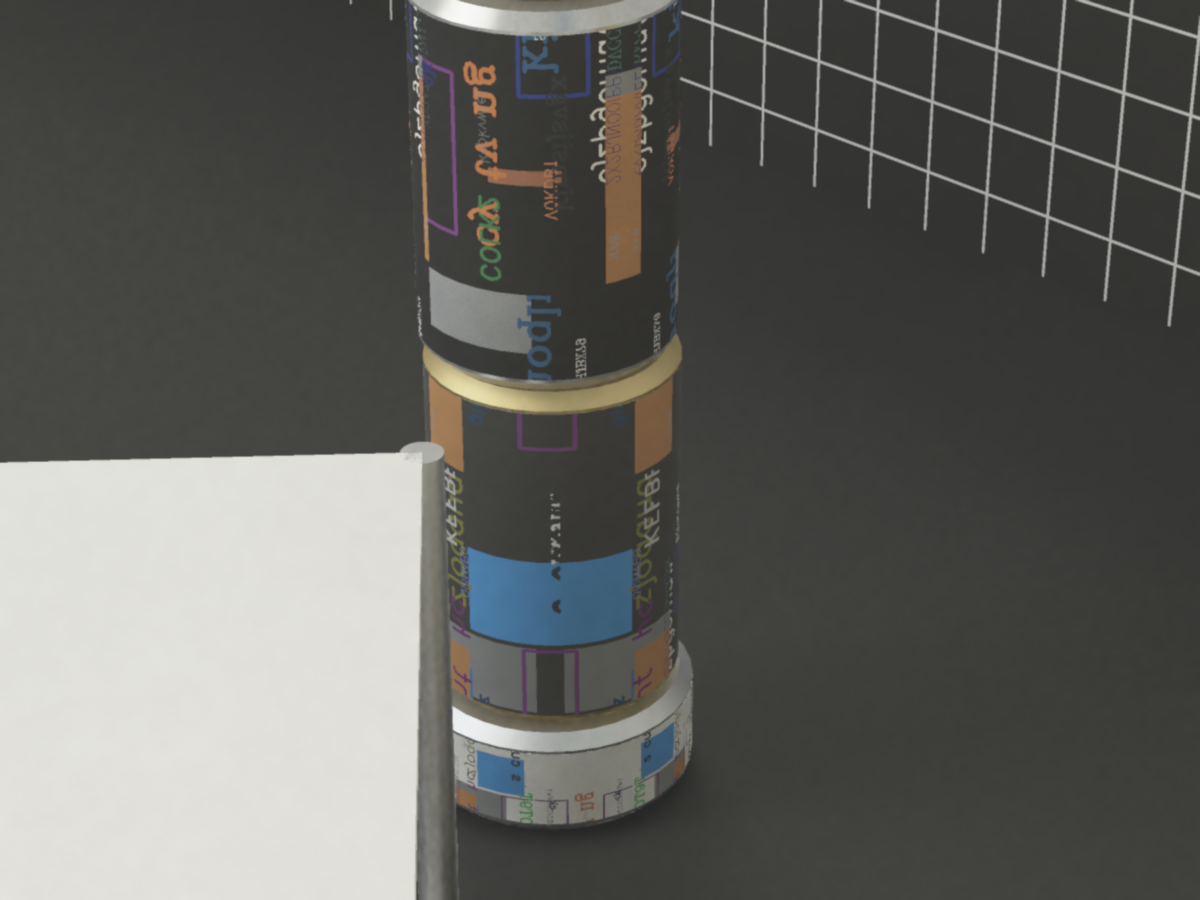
Input: Distance of the can near (561, 537) from the lens? Report lengths in metres. Format: JSON
Output: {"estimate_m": 0.819}
Input: Distance of the spot at (534, 696) from the lens? Report lengths in metres. Format: JSON
Output: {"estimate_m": 0.846}
Input: Distance of the spot at (531, 408) from the lens? Report lengths in metres. Format: JSON
Output: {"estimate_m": 0.800}
Input: Distance of the spot at (358, 712) from the lens? Report lengths in metres. Format: JSON
Output: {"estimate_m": 0.573}
Input: Distance of the spot at (121, 297) from the lens? Report lengths in metres. Format: JSON
Output: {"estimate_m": 1.181}
Input: Distance of the spot at (619, 559) from the lens? Report lengths in metres. Format: JSON
Output: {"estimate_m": 0.829}
